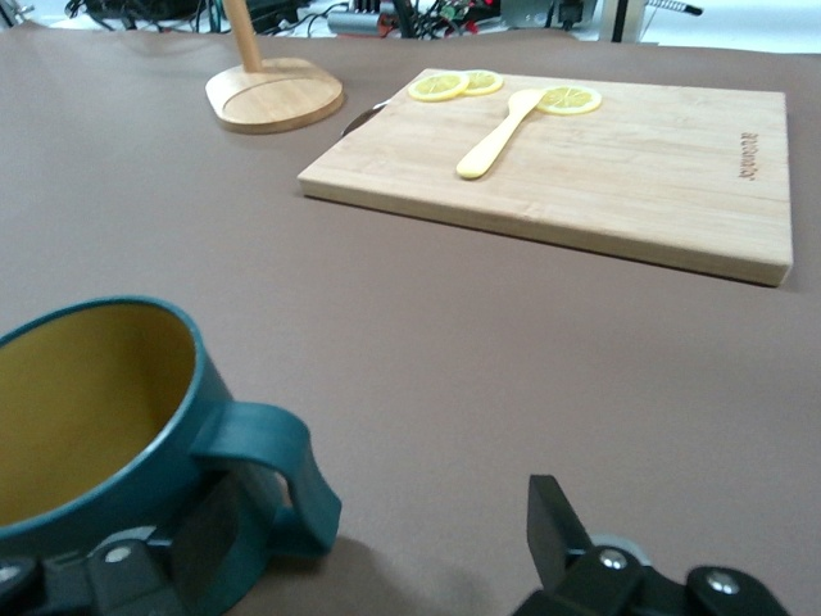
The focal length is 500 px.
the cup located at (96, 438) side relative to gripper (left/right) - Left.
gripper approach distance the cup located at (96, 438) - 2 cm.
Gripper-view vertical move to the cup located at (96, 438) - Up.
